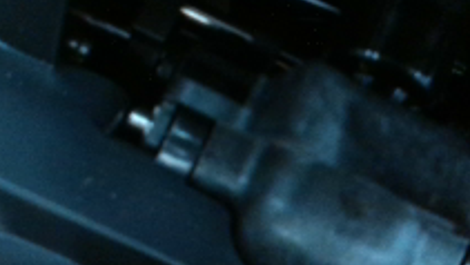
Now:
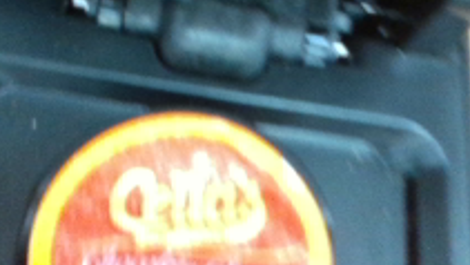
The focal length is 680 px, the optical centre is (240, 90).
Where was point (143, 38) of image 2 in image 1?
[218, 202]
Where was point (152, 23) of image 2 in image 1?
[238, 181]
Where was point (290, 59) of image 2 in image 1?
out of view
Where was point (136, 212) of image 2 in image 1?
out of view
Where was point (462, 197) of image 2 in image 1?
out of view
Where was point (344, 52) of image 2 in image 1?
out of view
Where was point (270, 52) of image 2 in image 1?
out of view
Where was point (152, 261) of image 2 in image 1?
out of view
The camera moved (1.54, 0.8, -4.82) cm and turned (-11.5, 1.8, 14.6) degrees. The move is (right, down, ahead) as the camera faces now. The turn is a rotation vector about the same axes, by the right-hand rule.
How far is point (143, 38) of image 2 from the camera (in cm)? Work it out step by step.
Same point in image 1: (218, 202)
Lens distortion: small
Corrected for the turn = (218, 202) rotated by (11.5, -1.8, -14.6) degrees = (209, 71)
Shift in x = 209 - 143 = 66 px
Pixels from centre = 209 - 240 = -31 px
Depth = (focal length · move right - pixels from centre · move ahead) / shift = (680 · 1.54 - (-31) · (-4.82)) / 66 = (1047.2 - 149.42) / 66 = 897.78 / 66 = 13.6 cm
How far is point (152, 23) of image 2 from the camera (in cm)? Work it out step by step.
Same point in image 1: (238, 181)
Lens distortion: small
Corrected for the turn = (238, 181) rotated by (11.5, -1.8, -14.6) degrees = (222, 46)
Shift in x = 222 - 152 = 70 px
Pixels from centre = 222 - 240 = -18 px
Depth = (focal length · move right - pixels from centre · move ahead) / shift = (680 · 1.54 - (-18) · (-4.82)) / 70 = (1047.2 - 86.76) / 70 = 960.44 / 70 = 13.7 cm
